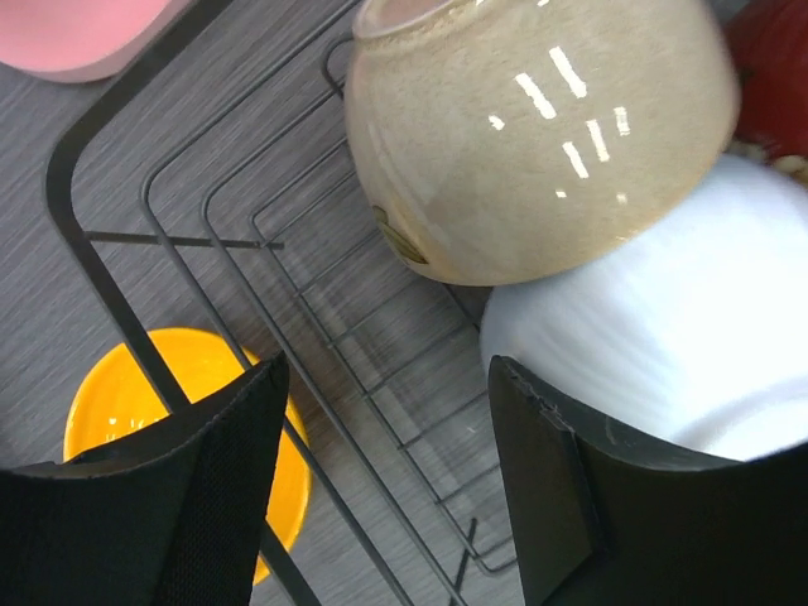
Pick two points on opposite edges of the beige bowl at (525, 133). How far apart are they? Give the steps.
Real span ≈ 9.7 cm
Edges: (350, 142), (726, 142)
Apparent span = 726 - 350 = 376 px
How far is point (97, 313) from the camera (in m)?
0.288
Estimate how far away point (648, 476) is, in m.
0.059
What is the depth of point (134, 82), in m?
0.154
